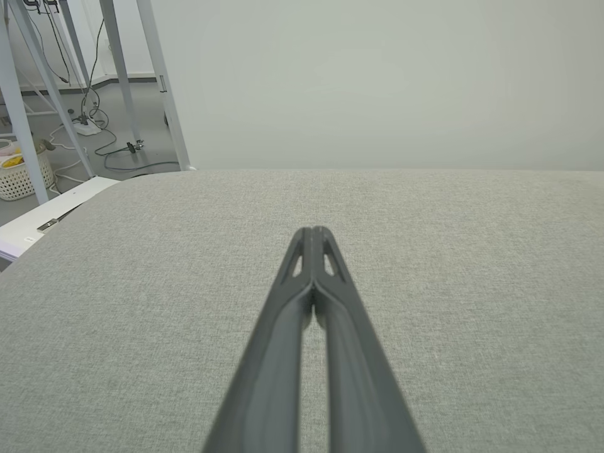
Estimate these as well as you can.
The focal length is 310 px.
Does point [72, 70] or point [0, 181] sit farther from the camera? Tell me briefly. -> Point [72, 70].
Does the camera see point [136, 369] from a shorter distance than the basket at [14, 170]? Return a boolean. -> true
Given point [222, 344] and point [380, 139], return the one closer to the camera. Tell me briefly. -> Point [222, 344].
How far is the basket at [14, 170] from point [222, 344]? Tell me briefly. -> Roughly 139.2 centimetres.
